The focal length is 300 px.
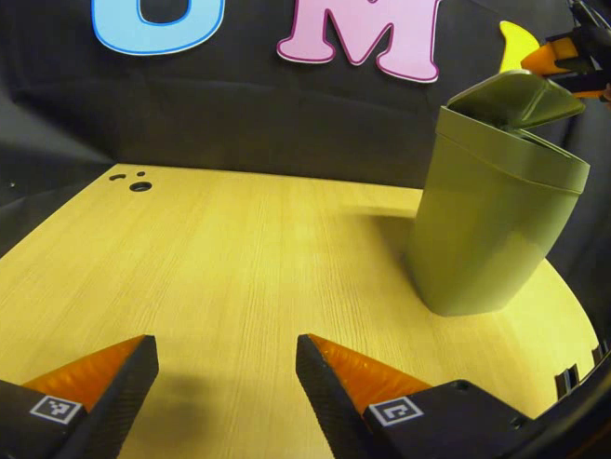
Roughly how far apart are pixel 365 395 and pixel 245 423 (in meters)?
0.21

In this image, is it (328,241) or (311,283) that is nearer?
(311,283)

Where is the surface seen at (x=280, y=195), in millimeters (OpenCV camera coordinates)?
(-56, -89, 672)

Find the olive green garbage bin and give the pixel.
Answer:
(489, 229)

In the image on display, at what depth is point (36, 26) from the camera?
0.29 m

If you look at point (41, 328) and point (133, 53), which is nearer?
point (41, 328)

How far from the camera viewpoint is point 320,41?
1.606ft

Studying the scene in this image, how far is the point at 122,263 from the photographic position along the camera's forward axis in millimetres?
384

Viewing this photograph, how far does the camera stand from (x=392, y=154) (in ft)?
2.26

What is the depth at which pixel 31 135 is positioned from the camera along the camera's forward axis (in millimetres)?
468

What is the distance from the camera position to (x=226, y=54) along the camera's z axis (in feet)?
1.59

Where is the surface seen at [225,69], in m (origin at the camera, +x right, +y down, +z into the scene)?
(-0.144, -0.371, 0.510)

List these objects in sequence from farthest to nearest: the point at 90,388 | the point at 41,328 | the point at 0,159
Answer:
the point at 0,159
the point at 41,328
the point at 90,388

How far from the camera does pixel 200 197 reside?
1.981 ft

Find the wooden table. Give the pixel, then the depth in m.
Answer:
[224,257], 0.454 m

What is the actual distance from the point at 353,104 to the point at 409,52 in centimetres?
19.5

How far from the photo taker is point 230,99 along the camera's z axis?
1.839ft

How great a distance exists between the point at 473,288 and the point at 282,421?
31.0cm

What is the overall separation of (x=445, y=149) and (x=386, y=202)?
0.35 metres
